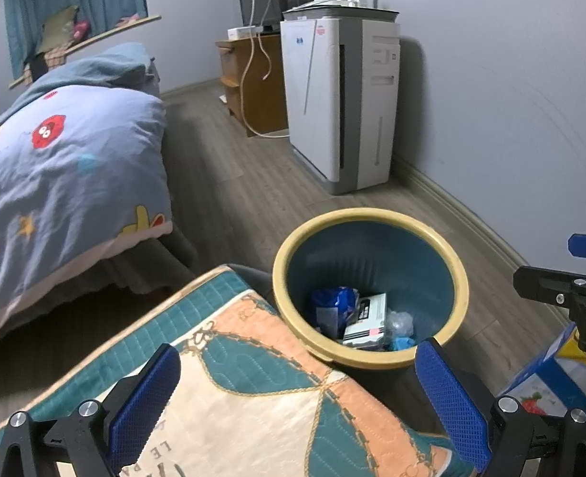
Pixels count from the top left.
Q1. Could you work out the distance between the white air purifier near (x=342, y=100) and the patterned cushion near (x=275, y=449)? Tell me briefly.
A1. Roughly 803 millimeters in a straight line.

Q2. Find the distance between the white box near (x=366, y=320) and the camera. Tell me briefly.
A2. Somewhere near 484 millimeters.

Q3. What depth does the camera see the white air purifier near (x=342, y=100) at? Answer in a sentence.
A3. The camera is 752 millimeters from the white air purifier near (x=342, y=100).

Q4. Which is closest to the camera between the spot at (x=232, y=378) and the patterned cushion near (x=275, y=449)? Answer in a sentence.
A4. The closer one is the patterned cushion near (x=275, y=449).

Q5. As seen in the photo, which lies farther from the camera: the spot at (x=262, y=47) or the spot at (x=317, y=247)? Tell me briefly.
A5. Looks like the spot at (x=262, y=47).

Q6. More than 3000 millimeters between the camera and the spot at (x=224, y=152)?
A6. no

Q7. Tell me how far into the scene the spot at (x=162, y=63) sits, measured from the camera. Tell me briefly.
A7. Maybe 2269 millimeters.

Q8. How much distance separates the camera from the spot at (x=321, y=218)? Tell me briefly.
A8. Estimated at 450 millimeters.

